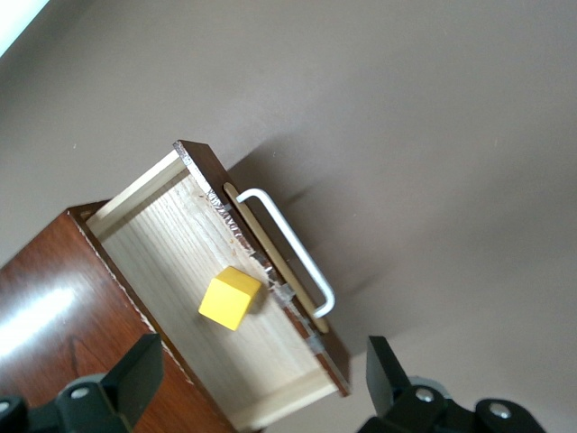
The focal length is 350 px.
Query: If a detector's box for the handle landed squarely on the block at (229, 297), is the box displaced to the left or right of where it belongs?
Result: left
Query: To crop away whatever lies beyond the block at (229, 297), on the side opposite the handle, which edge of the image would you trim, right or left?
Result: left
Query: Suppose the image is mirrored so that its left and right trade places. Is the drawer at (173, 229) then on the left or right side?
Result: right
